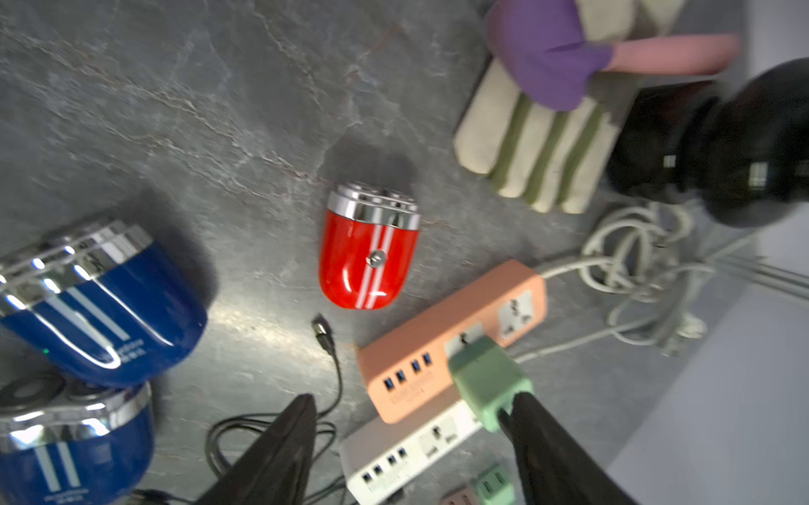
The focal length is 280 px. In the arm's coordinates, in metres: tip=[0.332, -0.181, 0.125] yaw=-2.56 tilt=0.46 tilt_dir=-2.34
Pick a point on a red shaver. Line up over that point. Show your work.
Red shaver: pixel (368, 257)
Spot straight below the gripper: (350, 299)
Offset right in the picture ~ 0.010 m
Offset up in the picture ~ 0.023 m
Picture right, in the arm's axes = (cos(yaw), sin(yaw)) = (cos(-2.56), sin(-2.56)) = (-0.836, -0.549)
Picture up, in the arm's axes = (-sin(yaw), cos(yaw)) = (0.549, -0.836)
Move = offset right * picture right + offset up * picture up = 0.010 * (-0.836, -0.549) + 0.023 * (0.549, -0.836) = (0.004, -0.025) m
Target = tip + move = (0.332, -0.181) + (0.004, -0.025) = (0.336, -0.206) m
Length of the move = sqrt(0.004**2 + (-0.025)**2) = 0.025 m
Lined up before moving (within 0.02 m)? 0.025 >= 0.02, so no
